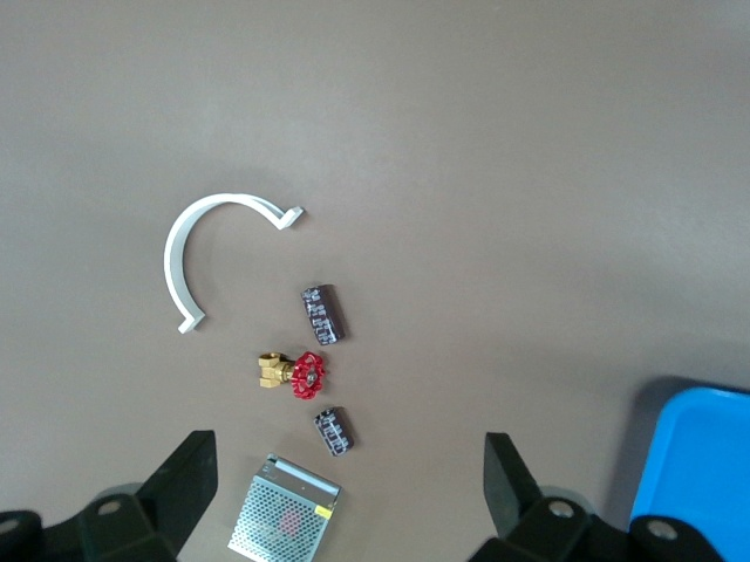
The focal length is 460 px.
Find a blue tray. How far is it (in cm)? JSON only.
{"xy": [696, 473], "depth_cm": 46.3}
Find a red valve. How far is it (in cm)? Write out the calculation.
Location: (308, 374)
Edges: (301, 398), (315, 353)
Apparent size = √((315 - 301)² + (398 - 353)²) = 47 px
Actual size ≈ 4.9 cm
Distance from the camera = focal length · actual size / apparent size = 460 · 4.9 / 47 = 48.0 cm
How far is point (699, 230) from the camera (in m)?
0.427
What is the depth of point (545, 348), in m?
0.472
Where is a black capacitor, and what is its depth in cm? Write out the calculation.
Location: (332, 424)
Edges: (325, 410), (346, 451)
Apparent size = √((346 - 325)² + (451 - 410)²) = 46 px
Actual size ≈ 5.2 cm
Distance from the camera = focal length · actual size / apparent size = 460 · 5.2 / 46 = 52.0 cm
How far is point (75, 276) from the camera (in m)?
0.558
